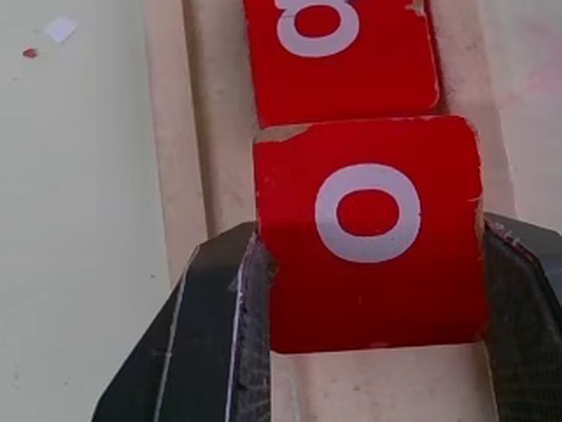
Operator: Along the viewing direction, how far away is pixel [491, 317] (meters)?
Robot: 0.090 metres
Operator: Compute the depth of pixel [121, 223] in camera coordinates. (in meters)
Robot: 0.119 metres
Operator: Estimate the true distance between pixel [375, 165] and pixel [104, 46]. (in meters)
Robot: 0.060 metres
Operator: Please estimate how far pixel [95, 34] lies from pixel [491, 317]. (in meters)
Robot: 0.085 metres
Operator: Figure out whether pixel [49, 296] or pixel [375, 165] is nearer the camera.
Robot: pixel [375, 165]
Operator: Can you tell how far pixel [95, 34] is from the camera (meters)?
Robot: 0.126 metres
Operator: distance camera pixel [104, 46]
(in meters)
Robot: 0.125 metres
